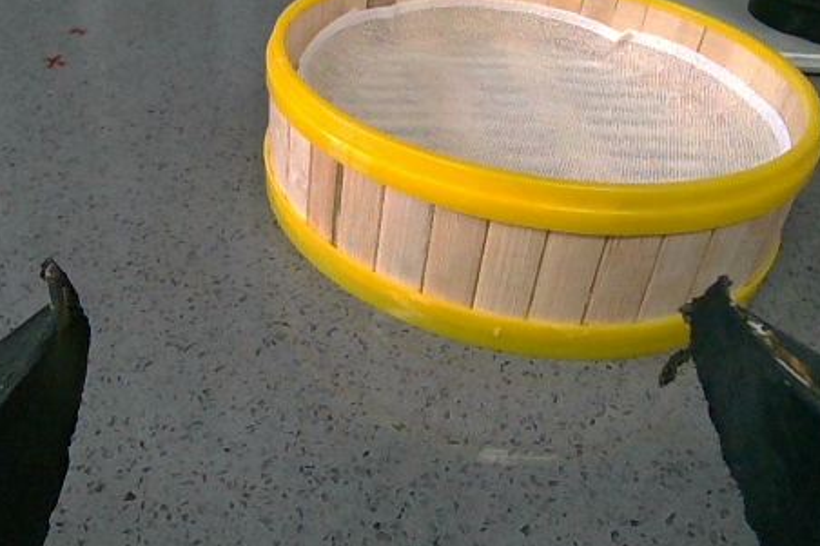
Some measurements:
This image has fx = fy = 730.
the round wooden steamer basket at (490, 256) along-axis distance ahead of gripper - 102 millimetres
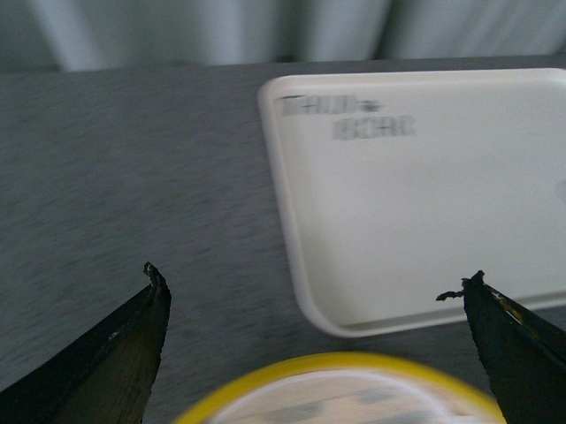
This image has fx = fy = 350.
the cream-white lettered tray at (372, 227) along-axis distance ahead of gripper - 158 millimetres
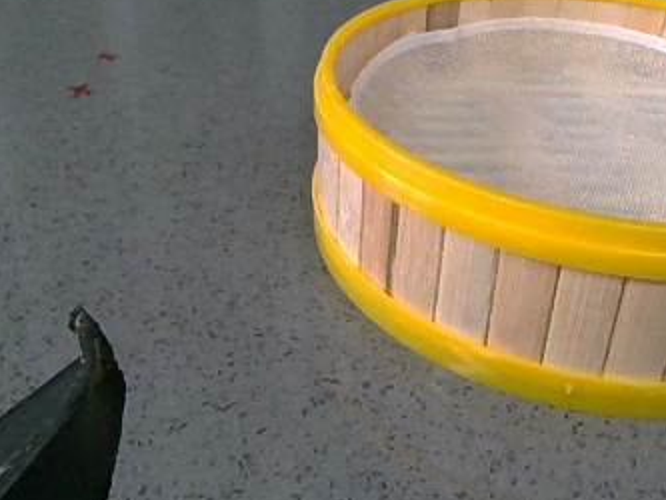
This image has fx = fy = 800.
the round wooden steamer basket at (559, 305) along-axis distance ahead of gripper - 102 millimetres
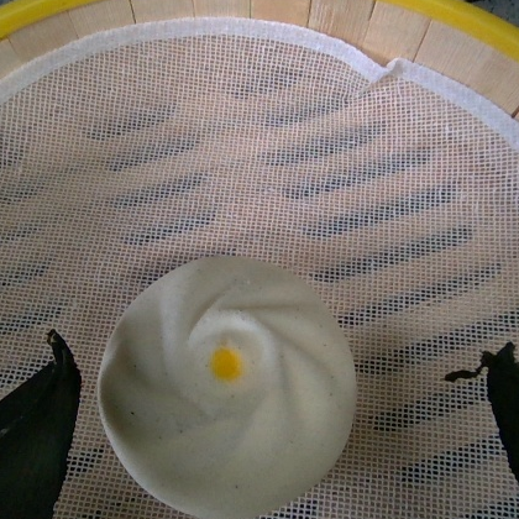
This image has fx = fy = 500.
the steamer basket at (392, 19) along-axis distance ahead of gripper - 69 millimetres
